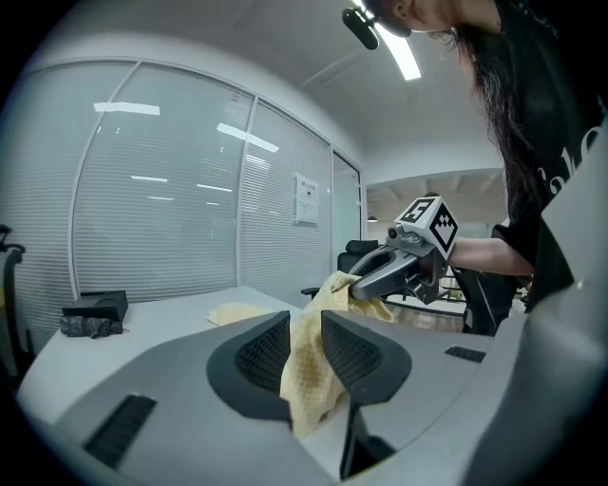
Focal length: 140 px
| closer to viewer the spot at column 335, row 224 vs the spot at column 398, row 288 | The spot at column 398, row 288 |
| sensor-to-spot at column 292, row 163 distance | 123.8 cm |
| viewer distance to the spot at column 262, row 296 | 74.2 cm |
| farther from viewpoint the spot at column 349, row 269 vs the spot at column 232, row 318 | The spot at column 349, row 269 |
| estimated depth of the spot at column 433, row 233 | 14.8 cm |
